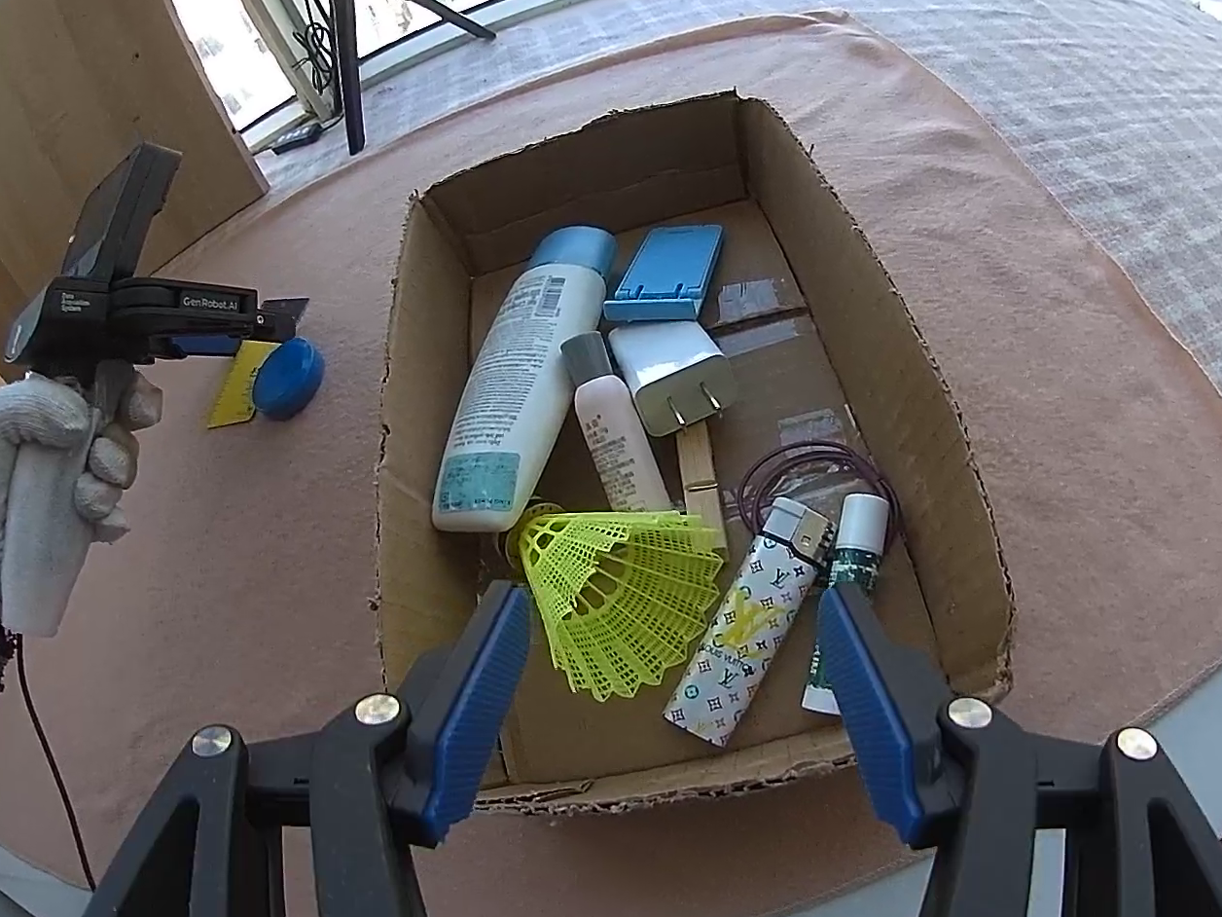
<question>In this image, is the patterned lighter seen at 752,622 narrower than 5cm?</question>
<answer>Yes</answer>
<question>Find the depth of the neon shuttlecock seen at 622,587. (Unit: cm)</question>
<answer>17.0cm</answer>
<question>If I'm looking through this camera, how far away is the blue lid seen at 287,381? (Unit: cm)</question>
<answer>28.0cm</answer>
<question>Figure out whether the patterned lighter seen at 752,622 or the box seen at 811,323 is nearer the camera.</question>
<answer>The patterned lighter</answer>
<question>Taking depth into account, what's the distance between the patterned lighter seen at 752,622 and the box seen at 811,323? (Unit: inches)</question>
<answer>5.0in</answer>
